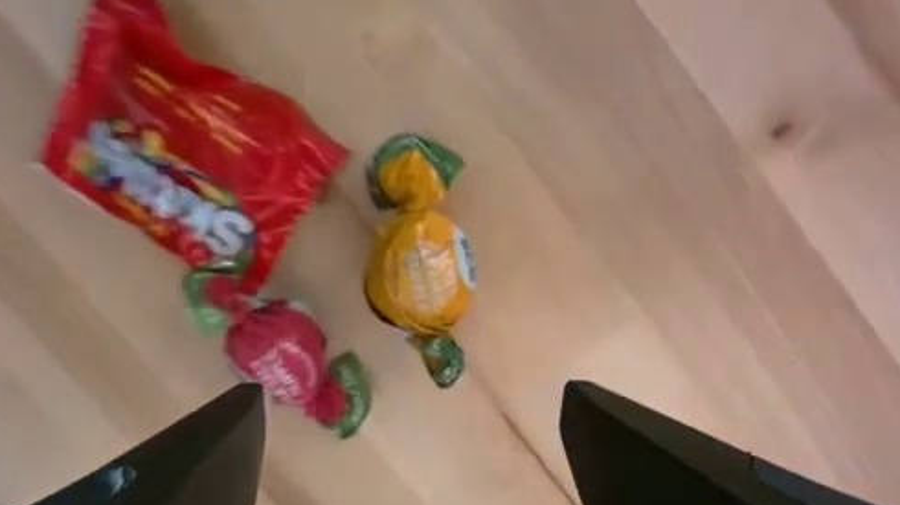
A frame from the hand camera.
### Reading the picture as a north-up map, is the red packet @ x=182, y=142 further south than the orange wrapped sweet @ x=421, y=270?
no

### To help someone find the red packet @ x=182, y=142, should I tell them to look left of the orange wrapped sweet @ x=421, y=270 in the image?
yes

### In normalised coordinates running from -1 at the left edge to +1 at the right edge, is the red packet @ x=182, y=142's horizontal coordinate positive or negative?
negative

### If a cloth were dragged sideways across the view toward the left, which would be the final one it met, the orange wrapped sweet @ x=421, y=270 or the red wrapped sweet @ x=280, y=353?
the red wrapped sweet

